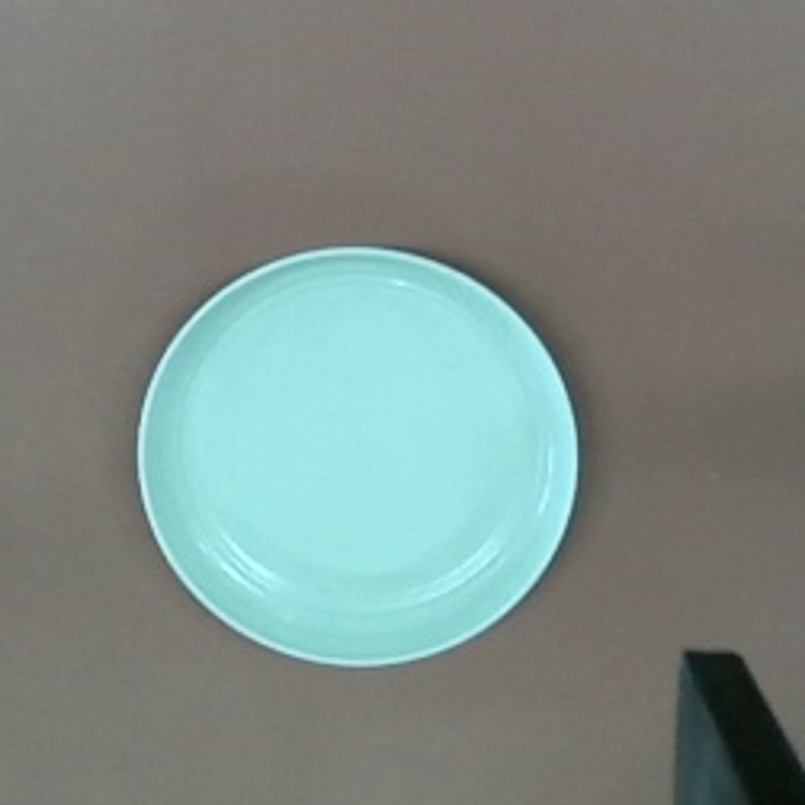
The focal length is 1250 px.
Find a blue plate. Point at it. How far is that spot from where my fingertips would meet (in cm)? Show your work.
Where the fingertips would meet: at (323, 678), depth: about 16.4 cm
Blue plate: at (357, 421), depth: about 57.3 cm
Ahead = object depth - fingertip depth = 57.3 - 16.4 = 40.9 cm
Right of the fingertips: about -1.1 cm
Down from the fingertips: about 3.0 cm
Distance = sqrt(ahead^2 + right^2 + down^2) = sqrt(40.9^2 + (-1.1)^2 + 3.0^2) = 41.0 cm
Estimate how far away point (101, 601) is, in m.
0.60
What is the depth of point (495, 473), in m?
0.57
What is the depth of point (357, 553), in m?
0.58
